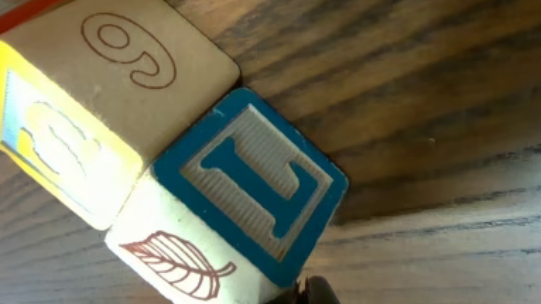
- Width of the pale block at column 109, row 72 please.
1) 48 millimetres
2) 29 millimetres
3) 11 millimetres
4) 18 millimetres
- 2)
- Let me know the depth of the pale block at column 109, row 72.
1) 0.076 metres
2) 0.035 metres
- 1)
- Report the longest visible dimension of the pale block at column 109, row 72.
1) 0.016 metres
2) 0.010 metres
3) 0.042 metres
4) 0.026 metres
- 3)
